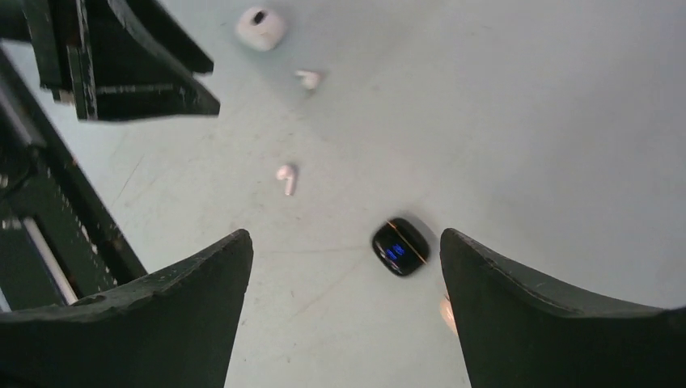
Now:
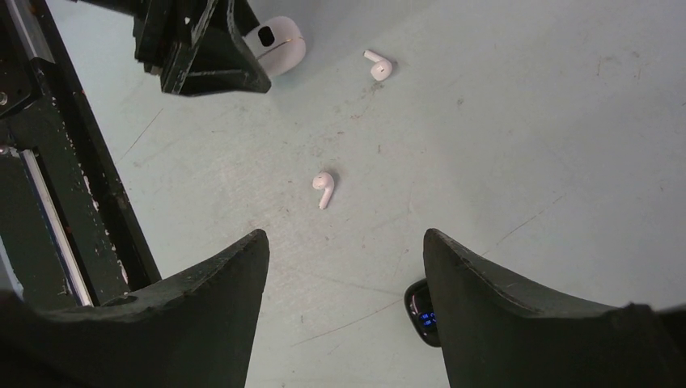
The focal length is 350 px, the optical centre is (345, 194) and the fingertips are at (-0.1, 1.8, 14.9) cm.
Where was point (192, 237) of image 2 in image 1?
[184, 252]
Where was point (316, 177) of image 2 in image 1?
[278, 170]
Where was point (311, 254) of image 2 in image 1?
[288, 235]
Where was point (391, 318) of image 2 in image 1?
[366, 268]
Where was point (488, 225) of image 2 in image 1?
[420, 174]
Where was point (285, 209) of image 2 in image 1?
[259, 205]
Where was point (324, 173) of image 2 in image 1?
[284, 165]
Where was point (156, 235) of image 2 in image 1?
[152, 260]
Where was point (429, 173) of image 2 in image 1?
[367, 145]
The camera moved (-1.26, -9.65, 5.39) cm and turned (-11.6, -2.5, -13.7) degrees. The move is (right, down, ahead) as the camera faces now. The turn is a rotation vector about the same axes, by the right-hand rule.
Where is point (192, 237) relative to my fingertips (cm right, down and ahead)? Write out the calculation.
In image 1: (184, 252)
Lens distortion: small
With the camera's turn undone = (184, 252) rotated by (11.6, 2.5, 13.7) degrees = (202, 144)
Shift in y = 144 − 237 = -93 px
Pixels from centre = 144 − 194 = -50 px
Depth = (focal length × move down − pixels from centre × move ahead) ÷ shift = (350 × (-9.65) − (-50) × 5.39) ÷ (-93) = (-3377.5 − (-269.5)) ÷ (-93) = -3108 ÷ (-93) = 33.4 cm
Right of the camera ≈ -14.8 cm
Down from the camera ≈ 4.1 cm
Offset = (right, down, depth) − fingertips = (-14.8, 4.1, 33.4) − (-0.1, 1.8, 14.9) = (-14.7, 2.3, 18.5) cm
If I closed now, would that point be between the fingertips? no
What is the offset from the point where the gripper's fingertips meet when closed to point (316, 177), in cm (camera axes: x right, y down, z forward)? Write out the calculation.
In image 1: (278, 170)
Lens distortion: small
With the camera's turn undone = (278, 170) rotated by (11.6, 2.5, 13.7) degrees = (308, 84)
Shift in y = 84 − 177 = -93 px
Pixels from centre = 84 − 194 = -110 px
Depth = (focal length × move down − pixels from centre × move ahead) ÷ shift = (350 × (-9.65) − (-110) × 5.39) ÷ (-93) = (-3377.5 − (-592.9)) ÷ (-93) = -2784.6 ÷ (-93) = 29.9 cm
Right of the camera = (x − centre x) × depth ÷ focal length = (316 − 345) × 29.9 ÷ 350 = -2.5 cm
Down from the camera = (y − centre y) × depth ÷ focal length = (177 − 194) × 29.9 ÷ 350 = -1.5 cm
Offset = (right, down, depth) − fingertips = (-2.5, -1.5, 29.9) − (-0.1, 1.8, 14.9) = (-2.4, -3.3, 15.0) cm
If I closed now, would that point be between the fingertips? no
